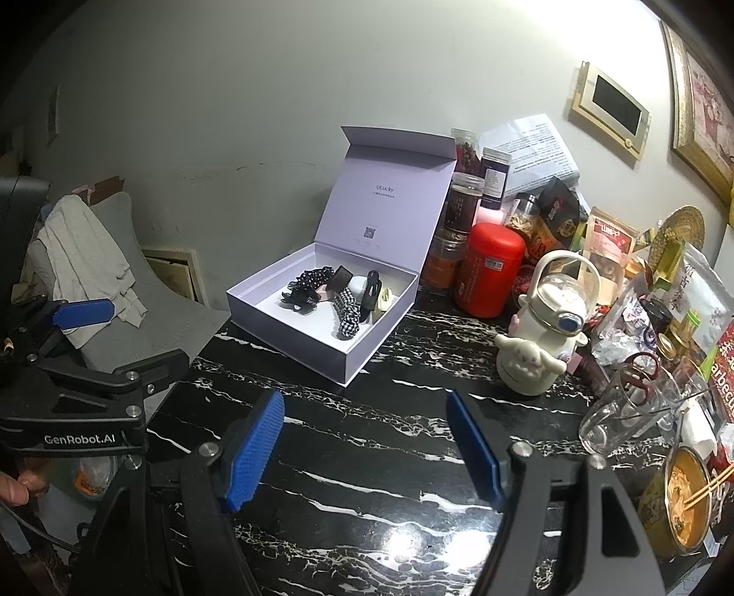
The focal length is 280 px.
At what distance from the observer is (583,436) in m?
0.273

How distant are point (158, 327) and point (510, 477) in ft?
3.256

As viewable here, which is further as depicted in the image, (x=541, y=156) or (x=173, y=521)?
(x=541, y=156)

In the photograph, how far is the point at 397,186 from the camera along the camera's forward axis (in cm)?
46.8

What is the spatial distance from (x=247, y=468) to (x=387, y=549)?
0.210m

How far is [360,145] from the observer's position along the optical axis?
1.633 feet

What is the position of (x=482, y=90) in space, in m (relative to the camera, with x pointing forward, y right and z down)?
(0.411, 0.249, -0.478)

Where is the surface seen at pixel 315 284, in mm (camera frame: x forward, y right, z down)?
(444, -77, -51)

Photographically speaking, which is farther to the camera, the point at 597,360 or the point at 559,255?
the point at 597,360

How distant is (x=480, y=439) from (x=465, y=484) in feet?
0.738

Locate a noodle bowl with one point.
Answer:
(680, 496)

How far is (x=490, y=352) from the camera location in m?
0.411

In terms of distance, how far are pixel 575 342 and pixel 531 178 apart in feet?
1.222

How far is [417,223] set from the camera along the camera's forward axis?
1.497 ft

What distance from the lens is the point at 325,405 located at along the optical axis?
318 mm

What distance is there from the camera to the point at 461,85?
0.417 meters

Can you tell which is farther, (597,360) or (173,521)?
(597,360)

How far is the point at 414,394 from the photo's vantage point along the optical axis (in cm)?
34.0
